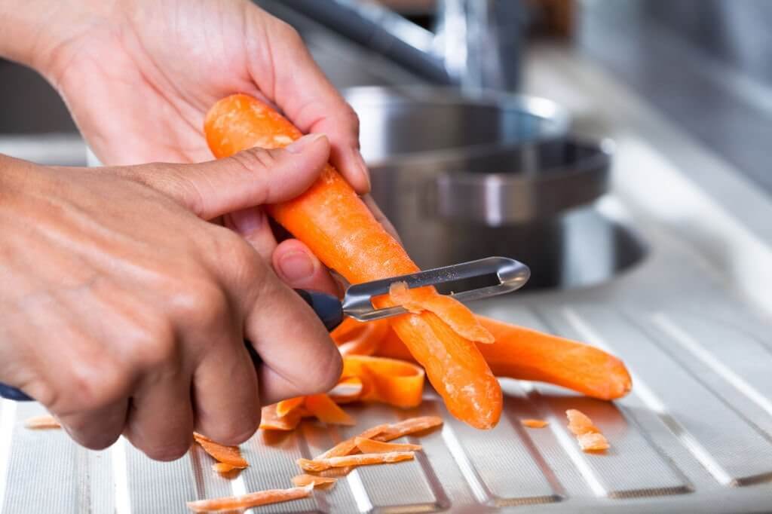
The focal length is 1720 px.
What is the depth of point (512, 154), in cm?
84.7
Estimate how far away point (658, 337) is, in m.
0.729
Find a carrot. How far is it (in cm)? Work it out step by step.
Location: (368, 261)
Opposite edges: (222, 99), (500, 414)
Apparent size = √((500 - 222)² + (414 - 99)²) = 420 px
Actual size ≈ 15.0 cm
Distance from the camera = focal length · actual size / apparent size = 1720 · 15.0 / 420 = 61.4 cm
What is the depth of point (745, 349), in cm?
70.9
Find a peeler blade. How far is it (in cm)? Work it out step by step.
Location: (437, 277)
Opposite edges: (343, 303), (528, 267)
Apparent size = √((528 - 343)² + (303 - 267)²) = 188 px
Actual size ≈ 6.3 cm
Distance from the camera = focal length · actual size / apparent size = 1720 · 6.3 / 188 = 57.6 cm
